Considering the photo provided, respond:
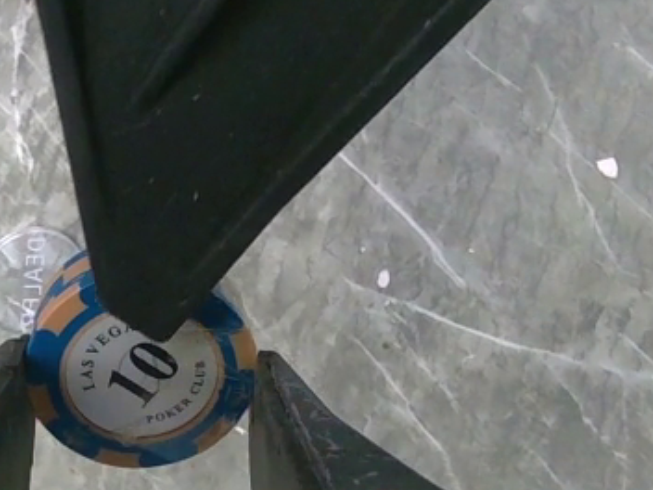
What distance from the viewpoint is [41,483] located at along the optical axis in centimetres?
31.7

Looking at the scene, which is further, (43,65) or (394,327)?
(43,65)

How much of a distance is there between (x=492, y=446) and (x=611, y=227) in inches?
4.13

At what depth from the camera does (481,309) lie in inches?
13.60

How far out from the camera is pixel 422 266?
350 millimetres

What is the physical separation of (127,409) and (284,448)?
0.045 metres

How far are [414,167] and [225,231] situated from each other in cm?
26.1

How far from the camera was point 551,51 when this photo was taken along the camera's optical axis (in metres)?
0.384

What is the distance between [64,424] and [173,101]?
0.062 meters

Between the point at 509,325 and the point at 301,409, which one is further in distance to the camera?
the point at 509,325

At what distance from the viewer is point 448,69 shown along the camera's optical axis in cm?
38.0

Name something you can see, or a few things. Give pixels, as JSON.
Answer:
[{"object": "clear dealer disc", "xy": [34, 275]}]

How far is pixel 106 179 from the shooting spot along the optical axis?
0.105 meters

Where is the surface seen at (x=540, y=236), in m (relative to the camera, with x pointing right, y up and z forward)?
(0.087, 0.003, 0.356)

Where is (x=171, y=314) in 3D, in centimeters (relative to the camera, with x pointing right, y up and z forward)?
(-2.3, -1.0, 11.5)

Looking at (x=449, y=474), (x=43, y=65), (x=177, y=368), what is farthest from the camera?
(x=43, y=65)

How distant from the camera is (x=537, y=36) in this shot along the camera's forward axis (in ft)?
1.266

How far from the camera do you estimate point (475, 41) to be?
385 mm
